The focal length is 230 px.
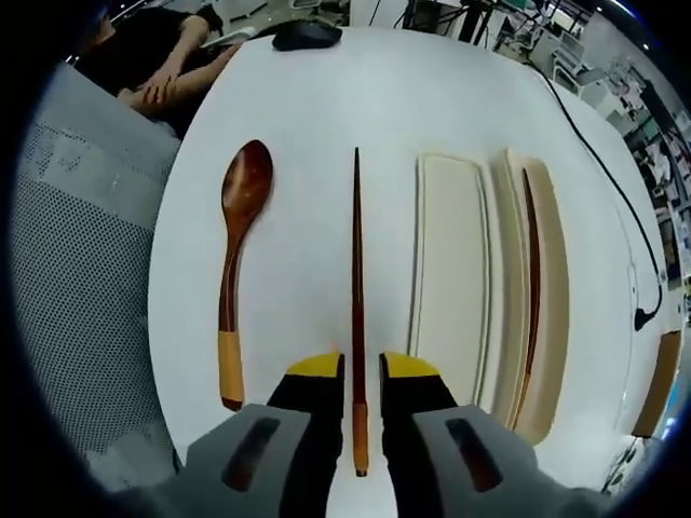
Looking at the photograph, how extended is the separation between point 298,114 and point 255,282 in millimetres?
144

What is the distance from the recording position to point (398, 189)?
150 mm

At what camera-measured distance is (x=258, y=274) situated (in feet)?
0.43

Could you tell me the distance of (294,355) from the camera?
120mm

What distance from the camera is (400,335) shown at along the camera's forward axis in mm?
125

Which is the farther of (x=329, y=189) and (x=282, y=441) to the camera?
(x=329, y=189)

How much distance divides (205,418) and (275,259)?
13.1 cm

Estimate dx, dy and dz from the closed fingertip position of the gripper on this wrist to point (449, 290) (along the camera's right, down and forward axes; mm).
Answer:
(46, -32, 4)

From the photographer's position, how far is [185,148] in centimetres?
16.0

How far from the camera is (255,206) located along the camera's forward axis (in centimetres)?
13.5

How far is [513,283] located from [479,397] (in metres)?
0.08

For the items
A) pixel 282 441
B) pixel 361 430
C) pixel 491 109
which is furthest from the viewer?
pixel 491 109

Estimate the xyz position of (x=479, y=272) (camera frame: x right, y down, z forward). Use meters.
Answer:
(0.082, 0.013, 0.135)

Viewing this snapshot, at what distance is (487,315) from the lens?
0.418ft

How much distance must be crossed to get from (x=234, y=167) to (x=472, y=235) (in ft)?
0.56

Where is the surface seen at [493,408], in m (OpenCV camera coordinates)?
(0.096, 0.109, 0.110)

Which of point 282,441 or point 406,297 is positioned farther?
point 406,297

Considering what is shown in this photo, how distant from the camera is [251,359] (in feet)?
0.39

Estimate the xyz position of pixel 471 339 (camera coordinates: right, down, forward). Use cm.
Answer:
(7.3, 5.5, 12.4)

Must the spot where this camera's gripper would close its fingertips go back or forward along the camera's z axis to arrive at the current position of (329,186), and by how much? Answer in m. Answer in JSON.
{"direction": "forward", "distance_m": 0.021}

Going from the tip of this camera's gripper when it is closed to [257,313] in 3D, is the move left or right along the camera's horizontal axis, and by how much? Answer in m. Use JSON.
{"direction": "left", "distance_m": 0.071}

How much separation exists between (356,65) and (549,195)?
0.24 meters

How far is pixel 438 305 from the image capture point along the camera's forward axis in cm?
12.9

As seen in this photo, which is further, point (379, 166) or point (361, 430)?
point (379, 166)

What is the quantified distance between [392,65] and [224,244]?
259mm

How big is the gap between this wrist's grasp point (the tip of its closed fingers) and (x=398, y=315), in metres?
0.02

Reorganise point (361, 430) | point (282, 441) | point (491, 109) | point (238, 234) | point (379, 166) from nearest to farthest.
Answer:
point (282, 441) < point (361, 430) < point (238, 234) < point (379, 166) < point (491, 109)
